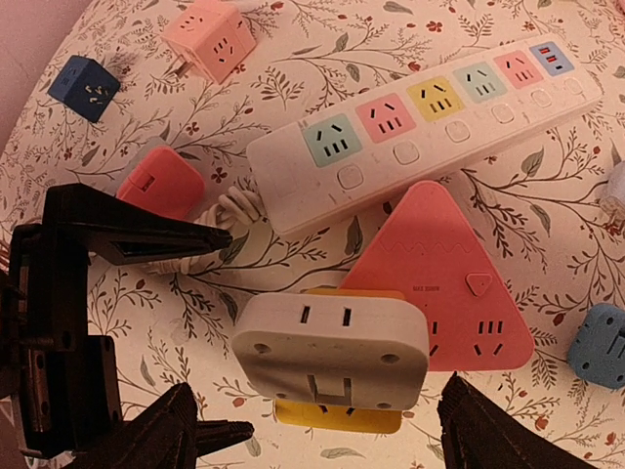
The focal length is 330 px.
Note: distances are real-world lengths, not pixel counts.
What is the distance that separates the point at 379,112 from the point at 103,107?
1.055ft

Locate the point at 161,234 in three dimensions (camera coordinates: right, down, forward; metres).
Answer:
(-0.066, 0.001, 0.133)

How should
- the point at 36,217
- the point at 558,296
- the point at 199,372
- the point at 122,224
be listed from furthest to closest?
the point at 36,217 → the point at 199,372 → the point at 558,296 → the point at 122,224

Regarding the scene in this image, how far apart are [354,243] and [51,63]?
0.601 m

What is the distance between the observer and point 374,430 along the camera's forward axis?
129mm

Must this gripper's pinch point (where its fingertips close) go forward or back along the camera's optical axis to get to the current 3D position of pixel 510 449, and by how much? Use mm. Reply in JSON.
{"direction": "back", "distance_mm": 41}

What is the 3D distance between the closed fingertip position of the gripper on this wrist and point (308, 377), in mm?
15

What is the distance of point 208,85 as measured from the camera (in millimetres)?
299

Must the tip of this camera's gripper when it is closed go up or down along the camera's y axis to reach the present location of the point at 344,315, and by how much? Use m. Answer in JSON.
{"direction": "up", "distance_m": 0.028}

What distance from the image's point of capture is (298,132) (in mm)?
231

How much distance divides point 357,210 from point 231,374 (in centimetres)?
15.4

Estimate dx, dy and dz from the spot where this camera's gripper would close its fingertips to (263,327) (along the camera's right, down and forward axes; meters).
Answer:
(-0.016, -0.024, 0.002)

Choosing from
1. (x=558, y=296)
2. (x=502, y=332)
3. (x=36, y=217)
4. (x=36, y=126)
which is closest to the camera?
(x=502, y=332)

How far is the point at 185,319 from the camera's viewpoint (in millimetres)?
250

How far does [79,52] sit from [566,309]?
0.686 m

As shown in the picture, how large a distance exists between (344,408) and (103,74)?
1.316 ft

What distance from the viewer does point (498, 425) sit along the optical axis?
0.061 m

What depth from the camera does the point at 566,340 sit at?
0.189 meters

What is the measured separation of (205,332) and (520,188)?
0.269 meters

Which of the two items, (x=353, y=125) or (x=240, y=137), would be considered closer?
(x=353, y=125)

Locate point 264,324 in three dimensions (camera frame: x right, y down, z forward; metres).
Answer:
(-0.015, 0.028, 0.096)

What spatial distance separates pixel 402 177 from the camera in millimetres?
210

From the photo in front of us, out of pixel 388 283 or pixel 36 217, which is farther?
pixel 36 217

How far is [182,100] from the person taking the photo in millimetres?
302

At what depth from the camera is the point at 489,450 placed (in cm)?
6.2

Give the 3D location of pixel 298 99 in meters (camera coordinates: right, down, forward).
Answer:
(-0.014, -0.115, 0.274)
